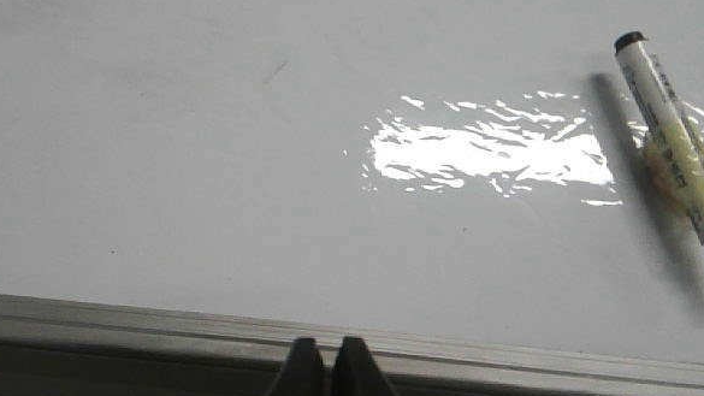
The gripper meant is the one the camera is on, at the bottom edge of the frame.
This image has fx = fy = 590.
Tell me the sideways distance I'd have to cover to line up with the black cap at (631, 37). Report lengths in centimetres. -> 14.7 centimetres to the right
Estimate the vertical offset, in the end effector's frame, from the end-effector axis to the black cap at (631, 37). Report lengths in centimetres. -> 4.9 centimetres up
